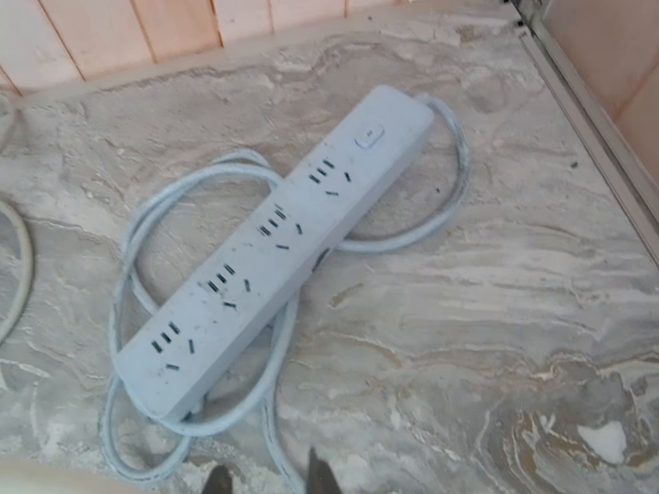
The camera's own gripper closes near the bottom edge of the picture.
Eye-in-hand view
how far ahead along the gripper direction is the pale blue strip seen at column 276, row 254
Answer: about 15.8 cm
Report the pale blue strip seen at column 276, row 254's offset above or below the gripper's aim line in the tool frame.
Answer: down: 3.5 cm
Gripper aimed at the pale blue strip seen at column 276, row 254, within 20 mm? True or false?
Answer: false
